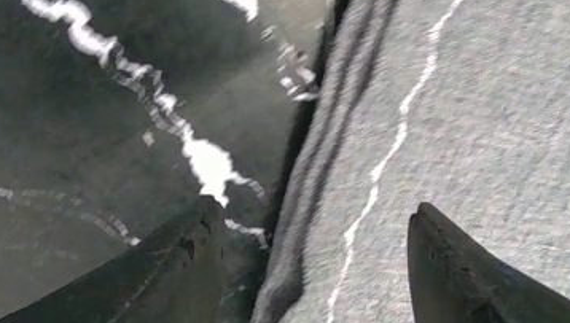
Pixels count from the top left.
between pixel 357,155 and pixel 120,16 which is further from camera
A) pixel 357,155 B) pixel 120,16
A)
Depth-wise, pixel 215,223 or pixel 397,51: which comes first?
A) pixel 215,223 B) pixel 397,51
A)
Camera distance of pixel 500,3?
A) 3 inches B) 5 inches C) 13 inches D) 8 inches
D)
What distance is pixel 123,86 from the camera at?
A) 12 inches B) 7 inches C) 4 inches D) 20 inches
B)
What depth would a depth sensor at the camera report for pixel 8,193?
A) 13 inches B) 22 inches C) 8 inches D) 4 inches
C)
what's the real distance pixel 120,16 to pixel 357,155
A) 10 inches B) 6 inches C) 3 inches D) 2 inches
C)
